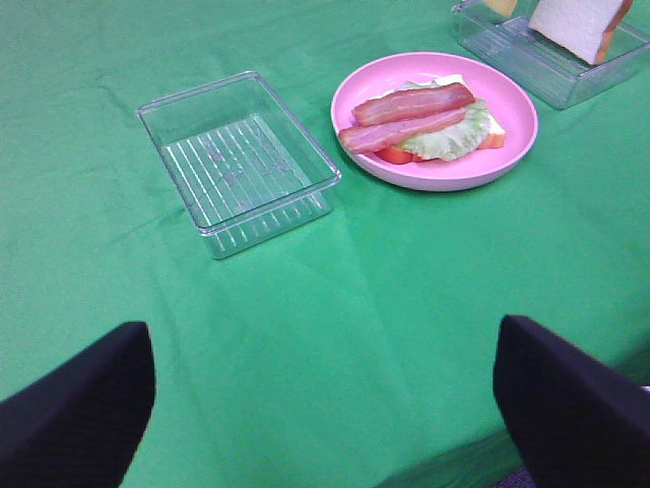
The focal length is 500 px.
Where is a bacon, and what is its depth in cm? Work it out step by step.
Pixel: (402, 104)
Edge pixels: (352, 113), (472, 93)
Size in pixels = √((472 - 352)² + (113 - 93)²) = 122 px
True size ≈ 12.7 cm
Distance from the camera = focal length · true size / size in pixels = 500 · 12.7 / 122 = 52.0 cm
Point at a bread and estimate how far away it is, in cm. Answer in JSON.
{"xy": [581, 25], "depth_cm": 61.0}
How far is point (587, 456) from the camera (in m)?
0.085
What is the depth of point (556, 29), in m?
0.638
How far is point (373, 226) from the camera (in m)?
0.461
